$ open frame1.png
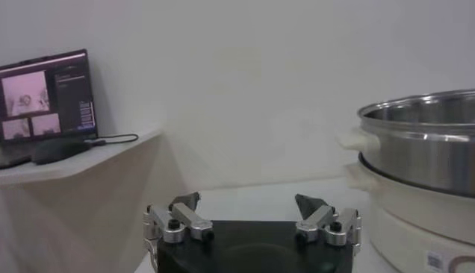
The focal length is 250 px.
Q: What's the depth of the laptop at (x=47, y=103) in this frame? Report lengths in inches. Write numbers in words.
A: twenty-nine inches
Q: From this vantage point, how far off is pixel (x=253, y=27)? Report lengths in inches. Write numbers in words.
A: twenty-six inches
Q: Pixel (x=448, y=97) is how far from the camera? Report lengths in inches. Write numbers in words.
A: seventeen inches
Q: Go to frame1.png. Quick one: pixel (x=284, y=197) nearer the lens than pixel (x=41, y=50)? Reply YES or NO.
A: YES
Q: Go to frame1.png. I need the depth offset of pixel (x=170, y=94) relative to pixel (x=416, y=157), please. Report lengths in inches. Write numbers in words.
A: seventeen inches
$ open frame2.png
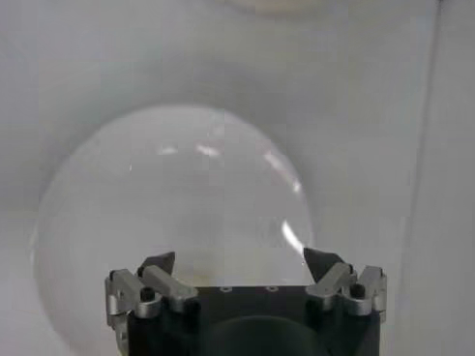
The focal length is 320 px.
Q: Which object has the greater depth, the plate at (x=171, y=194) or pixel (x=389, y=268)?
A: pixel (x=389, y=268)
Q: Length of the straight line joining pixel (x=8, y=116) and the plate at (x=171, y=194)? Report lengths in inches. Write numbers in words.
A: seven inches
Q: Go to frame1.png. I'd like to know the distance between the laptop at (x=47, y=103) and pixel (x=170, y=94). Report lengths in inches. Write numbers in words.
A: fifteen inches
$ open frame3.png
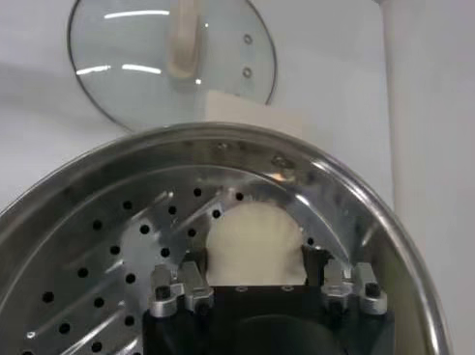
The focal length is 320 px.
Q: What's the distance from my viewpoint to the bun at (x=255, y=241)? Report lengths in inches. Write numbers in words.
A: nine inches
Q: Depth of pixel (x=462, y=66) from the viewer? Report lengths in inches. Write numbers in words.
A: seventeen inches
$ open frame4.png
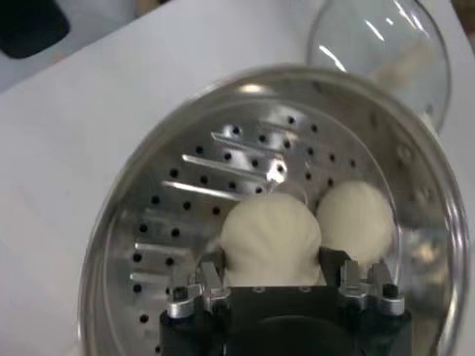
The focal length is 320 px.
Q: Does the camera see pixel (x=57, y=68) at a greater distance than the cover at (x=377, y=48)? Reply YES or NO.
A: NO
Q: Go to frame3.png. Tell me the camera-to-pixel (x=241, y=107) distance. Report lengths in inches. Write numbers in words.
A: nine inches
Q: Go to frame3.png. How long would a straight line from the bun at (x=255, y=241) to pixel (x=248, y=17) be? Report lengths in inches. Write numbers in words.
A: sixteen inches
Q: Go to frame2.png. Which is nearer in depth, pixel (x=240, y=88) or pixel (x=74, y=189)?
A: pixel (x=74, y=189)
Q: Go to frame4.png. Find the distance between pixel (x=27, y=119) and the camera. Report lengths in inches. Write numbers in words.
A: fourteen inches
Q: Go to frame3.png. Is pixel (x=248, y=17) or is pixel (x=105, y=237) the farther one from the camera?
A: pixel (x=248, y=17)
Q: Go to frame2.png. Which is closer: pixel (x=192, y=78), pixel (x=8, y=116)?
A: pixel (x=8, y=116)
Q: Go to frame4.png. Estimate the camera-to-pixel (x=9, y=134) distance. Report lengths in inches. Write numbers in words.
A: fourteen inches
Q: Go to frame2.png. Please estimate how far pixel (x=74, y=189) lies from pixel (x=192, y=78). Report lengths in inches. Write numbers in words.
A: seven inches
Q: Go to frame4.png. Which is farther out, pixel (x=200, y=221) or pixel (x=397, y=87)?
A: pixel (x=397, y=87)
